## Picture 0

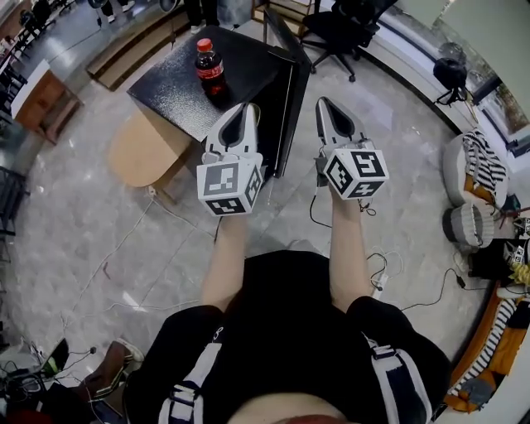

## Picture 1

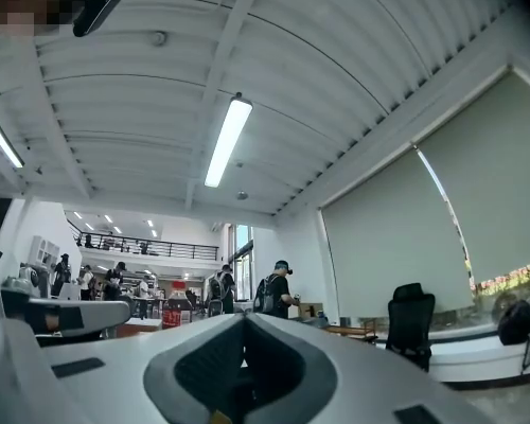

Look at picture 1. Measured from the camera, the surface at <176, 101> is 4 feet away.
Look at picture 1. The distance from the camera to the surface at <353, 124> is 6 feet.
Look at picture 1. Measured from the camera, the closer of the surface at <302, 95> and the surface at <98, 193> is the surface at <302, 95>.
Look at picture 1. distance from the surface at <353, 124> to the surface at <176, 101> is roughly 7 feet
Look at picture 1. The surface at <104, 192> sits 7 feet from the camera.
